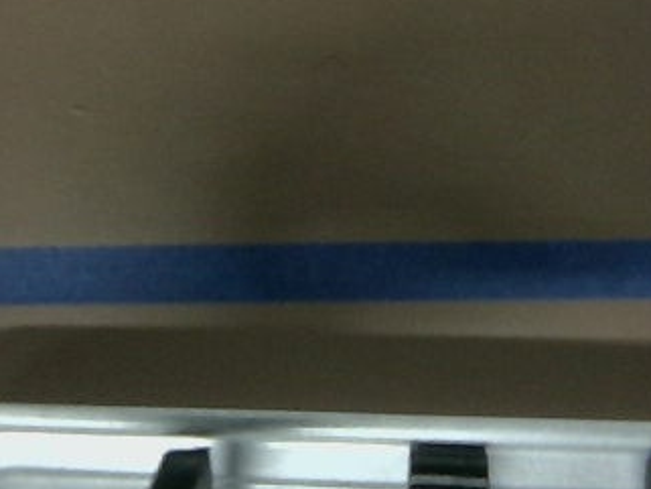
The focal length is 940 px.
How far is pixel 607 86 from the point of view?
0.494 feet

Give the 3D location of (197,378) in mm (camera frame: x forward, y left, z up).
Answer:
(165, 22, -23)

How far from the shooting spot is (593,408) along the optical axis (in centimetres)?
15.8

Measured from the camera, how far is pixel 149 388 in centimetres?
16.7

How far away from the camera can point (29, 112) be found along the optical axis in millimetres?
162

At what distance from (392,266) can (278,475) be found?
4.0cm

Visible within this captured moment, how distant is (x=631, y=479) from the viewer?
6.16 inches

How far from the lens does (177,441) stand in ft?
0.54

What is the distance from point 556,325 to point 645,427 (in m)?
0.02

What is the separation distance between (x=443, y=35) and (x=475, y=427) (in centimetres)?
6.3

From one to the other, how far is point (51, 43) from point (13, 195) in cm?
2.7

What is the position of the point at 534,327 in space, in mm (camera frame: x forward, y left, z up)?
(157, -35, -14)

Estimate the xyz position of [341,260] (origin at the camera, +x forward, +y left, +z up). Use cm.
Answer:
(16.0, -0.3, -0.3)

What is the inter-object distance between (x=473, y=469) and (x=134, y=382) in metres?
0.06

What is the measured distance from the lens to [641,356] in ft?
0.51

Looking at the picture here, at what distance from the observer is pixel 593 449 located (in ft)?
0.51

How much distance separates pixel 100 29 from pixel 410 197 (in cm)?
6.0

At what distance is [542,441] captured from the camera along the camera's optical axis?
15.2 cm
